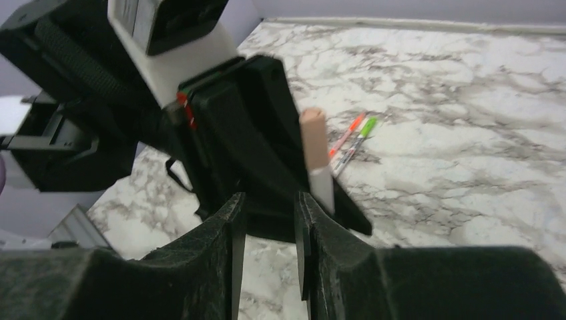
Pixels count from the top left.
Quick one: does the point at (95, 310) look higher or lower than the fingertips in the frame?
lower

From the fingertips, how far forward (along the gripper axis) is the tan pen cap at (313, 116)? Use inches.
1 in

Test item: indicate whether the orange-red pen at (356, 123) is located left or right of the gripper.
right

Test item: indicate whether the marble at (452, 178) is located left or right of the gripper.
right

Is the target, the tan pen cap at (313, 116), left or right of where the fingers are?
right

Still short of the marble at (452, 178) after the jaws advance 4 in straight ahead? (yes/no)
yes

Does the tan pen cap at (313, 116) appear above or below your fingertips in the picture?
above

